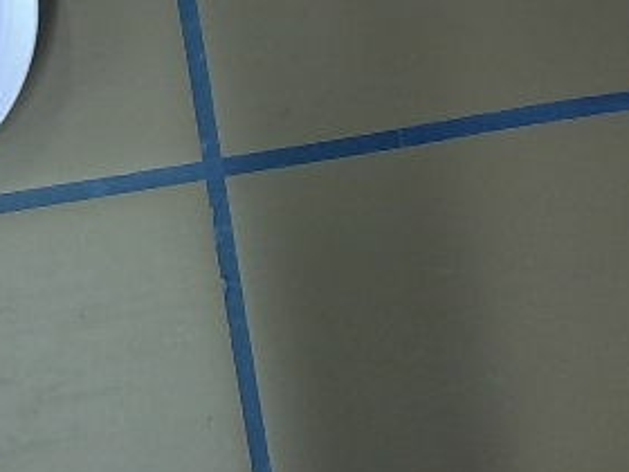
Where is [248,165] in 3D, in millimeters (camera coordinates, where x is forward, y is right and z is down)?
(531, -34, -36)

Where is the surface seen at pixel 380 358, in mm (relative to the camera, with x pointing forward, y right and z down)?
(555, 34, 63)

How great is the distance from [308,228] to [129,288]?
0.321ft

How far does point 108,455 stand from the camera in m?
0.550

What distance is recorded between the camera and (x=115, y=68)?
1.694ft

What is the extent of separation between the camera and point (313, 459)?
22.08 inches

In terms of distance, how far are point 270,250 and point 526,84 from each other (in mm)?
157

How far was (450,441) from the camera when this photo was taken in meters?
0.566

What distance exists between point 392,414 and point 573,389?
0.317ft

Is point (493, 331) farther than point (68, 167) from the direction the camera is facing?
Yes

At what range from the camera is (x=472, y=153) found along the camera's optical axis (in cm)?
54.2

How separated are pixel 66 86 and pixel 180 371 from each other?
15.9 centimetres

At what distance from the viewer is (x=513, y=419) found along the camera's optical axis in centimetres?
56.8

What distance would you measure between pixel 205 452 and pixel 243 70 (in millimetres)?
200

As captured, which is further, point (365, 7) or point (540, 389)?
point (540, 389)

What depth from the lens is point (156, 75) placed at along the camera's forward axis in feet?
1.703

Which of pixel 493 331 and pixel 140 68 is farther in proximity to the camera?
pixel 493 331

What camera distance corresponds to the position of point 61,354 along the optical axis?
1.767ft

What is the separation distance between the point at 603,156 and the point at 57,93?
28.3 cm

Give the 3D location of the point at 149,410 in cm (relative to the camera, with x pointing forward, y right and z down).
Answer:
(54.8, -8.6, 9.0)

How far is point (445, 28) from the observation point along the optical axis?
1.736 ft
